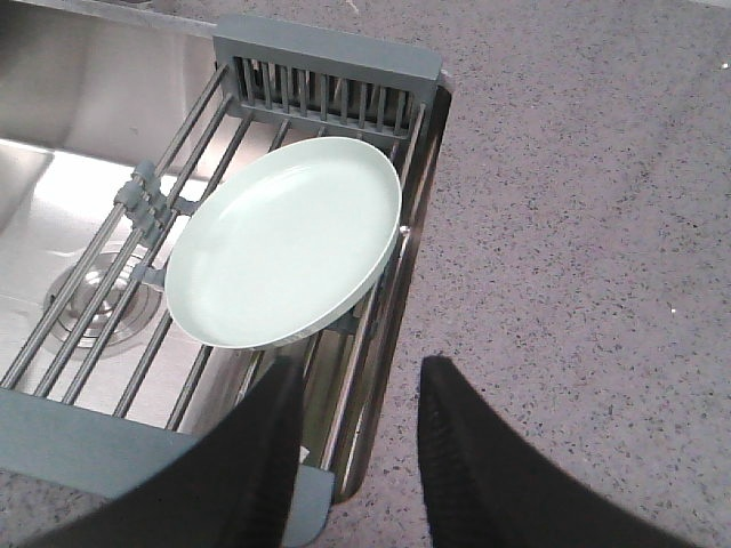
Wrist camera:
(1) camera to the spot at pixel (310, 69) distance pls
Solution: 45.2 cm.
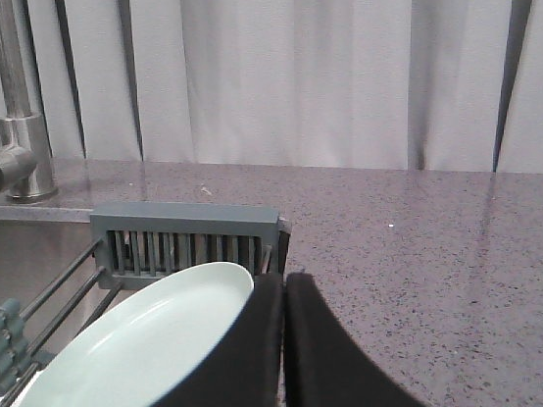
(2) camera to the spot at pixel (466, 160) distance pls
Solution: 59.0 cm.
